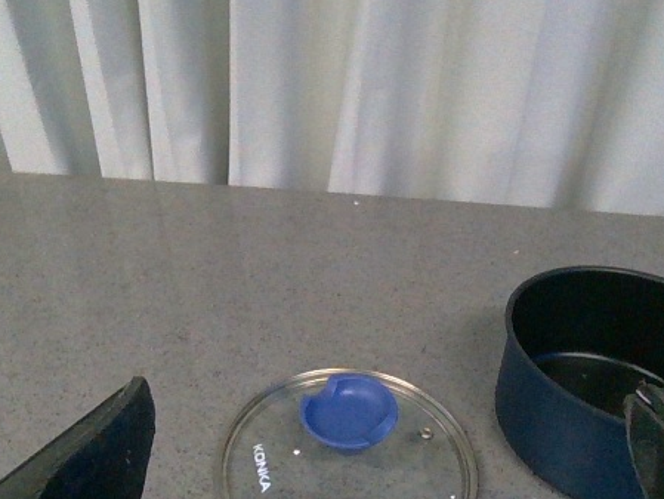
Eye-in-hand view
[request] Looking at this photo, what's the depth of the lid located at (346, 483) (cm)? Round it.
[reply] 37 centimetres
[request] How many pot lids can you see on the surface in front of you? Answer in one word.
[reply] One
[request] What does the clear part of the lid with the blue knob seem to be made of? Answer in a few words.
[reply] Transparent glass
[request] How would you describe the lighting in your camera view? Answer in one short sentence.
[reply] The lighting is soft and somewhat dim, with no harsh glare.
